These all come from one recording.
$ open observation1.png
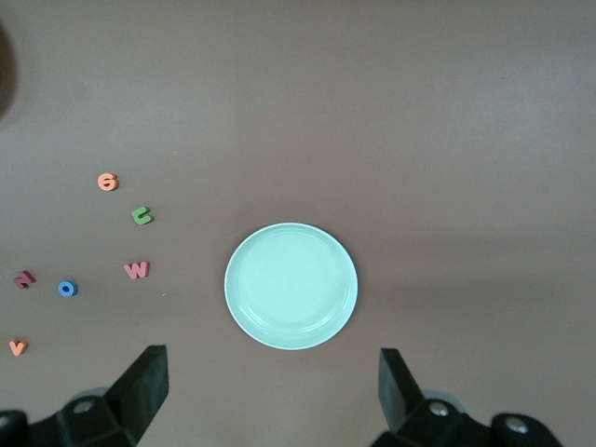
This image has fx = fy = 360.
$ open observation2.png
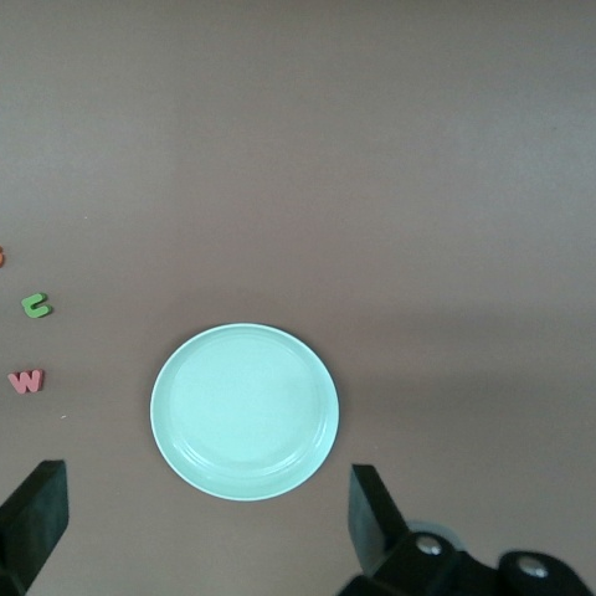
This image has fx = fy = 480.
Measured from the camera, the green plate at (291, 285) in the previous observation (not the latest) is fifty-five centimetres away.
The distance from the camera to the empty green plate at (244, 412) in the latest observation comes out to fifty-two centimetres.
